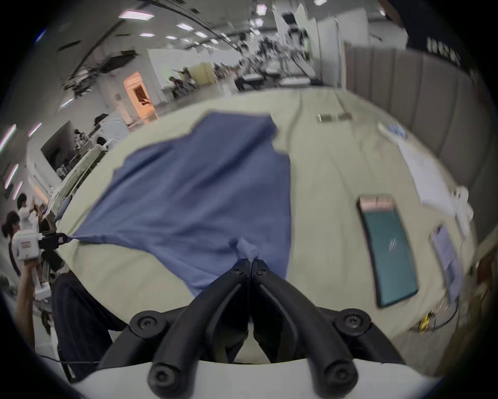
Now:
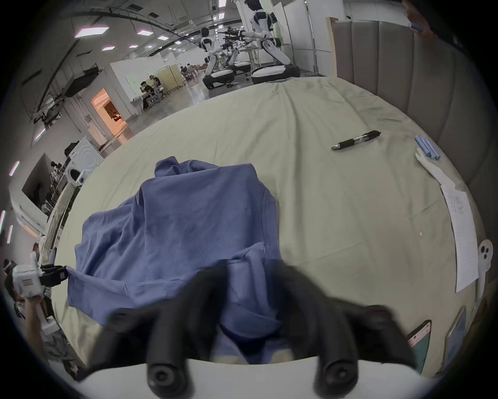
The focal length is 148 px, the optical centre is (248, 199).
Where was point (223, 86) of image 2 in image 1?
[252, 89]
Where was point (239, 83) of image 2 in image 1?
[267, 87]
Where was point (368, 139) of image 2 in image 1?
[342, 118]
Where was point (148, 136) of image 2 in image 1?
[193, 110]
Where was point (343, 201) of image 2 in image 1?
[315, 134]
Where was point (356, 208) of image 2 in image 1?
[321, 137]
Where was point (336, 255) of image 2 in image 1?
[307, 148]
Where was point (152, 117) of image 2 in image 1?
[179, 107]
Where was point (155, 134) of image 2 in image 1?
[200, 109]
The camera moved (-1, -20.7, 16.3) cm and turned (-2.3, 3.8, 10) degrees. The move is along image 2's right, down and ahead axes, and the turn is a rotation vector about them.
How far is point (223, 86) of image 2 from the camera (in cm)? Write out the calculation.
In image 1: (252, 89)
Lens distortion: too large to triangulate
Estimated depth: about 266.1 cm
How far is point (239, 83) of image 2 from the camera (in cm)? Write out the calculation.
In image 1: (267, 87)
Lens distortion: too large to triangulate
Estimated depth: about 251.0 cm
